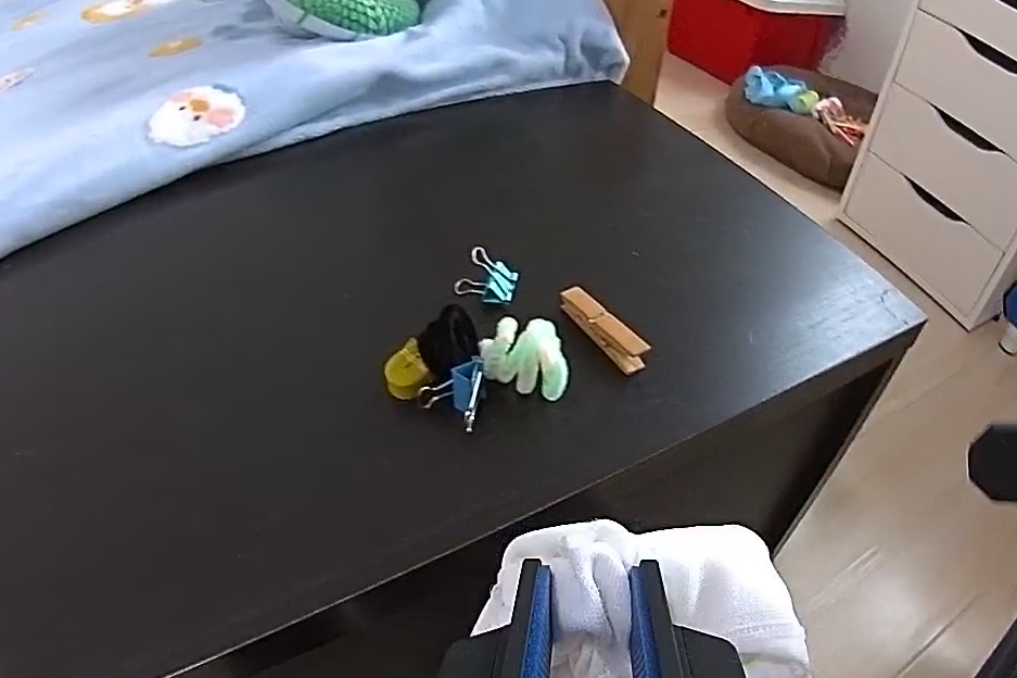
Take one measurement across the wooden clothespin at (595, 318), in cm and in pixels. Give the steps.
Physical size ≈ 6.0 cm
Edge pixels: (566, 289), (643, 366)
Apparent size = √((643 − 566)² + (366 − 289)²) = 109 px
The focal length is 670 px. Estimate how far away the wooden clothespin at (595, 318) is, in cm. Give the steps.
Distance from the camera = focal length × physical size / apparent size = 670 × 6.0 / 109 = 36.9 cm
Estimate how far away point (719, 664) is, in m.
0.092
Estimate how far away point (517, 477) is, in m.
0.293
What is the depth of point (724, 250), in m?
0.422
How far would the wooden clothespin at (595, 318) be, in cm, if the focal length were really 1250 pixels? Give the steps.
Distance from the camera = focal length × physical size / apparent size = 1250 × 6.0 / 109 = 68.8 cm
